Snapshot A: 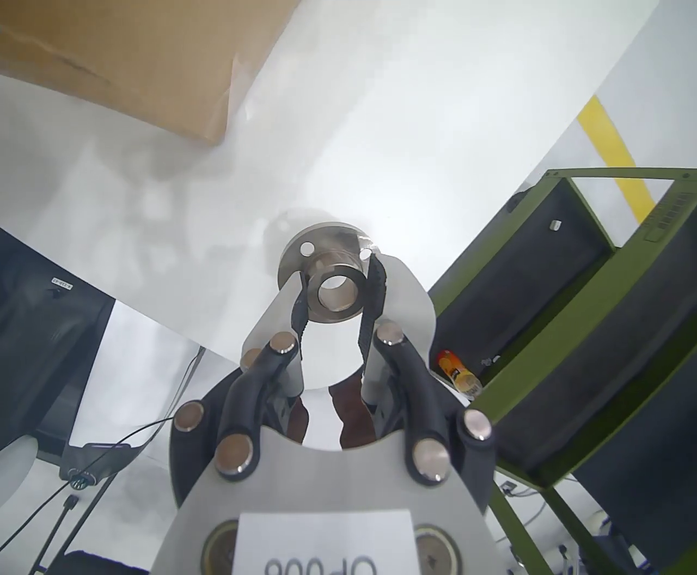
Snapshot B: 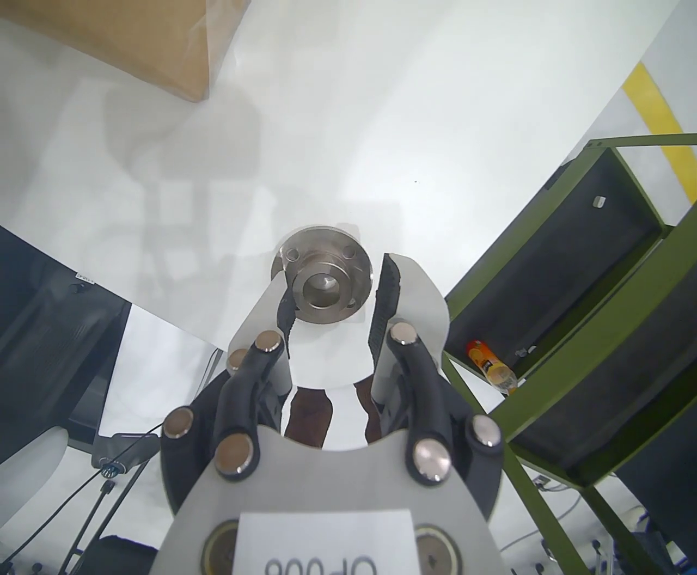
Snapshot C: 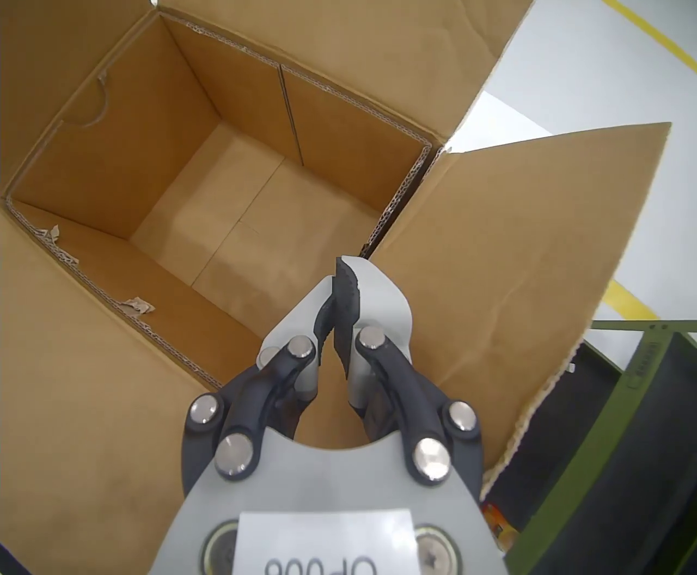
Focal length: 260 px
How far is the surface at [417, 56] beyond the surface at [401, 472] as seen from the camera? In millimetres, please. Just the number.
109

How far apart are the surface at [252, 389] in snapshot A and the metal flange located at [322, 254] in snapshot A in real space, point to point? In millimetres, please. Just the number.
68

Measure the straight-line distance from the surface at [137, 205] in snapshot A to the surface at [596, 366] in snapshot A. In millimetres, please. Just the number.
805

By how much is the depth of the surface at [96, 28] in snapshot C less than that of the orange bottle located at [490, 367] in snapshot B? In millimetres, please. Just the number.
496

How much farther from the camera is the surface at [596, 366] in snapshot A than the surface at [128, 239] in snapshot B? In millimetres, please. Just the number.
365

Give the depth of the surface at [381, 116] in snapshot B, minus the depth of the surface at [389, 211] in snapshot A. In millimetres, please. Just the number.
-45

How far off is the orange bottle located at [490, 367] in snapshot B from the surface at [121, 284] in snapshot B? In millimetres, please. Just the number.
806

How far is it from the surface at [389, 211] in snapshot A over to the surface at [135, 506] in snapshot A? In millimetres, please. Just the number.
1563

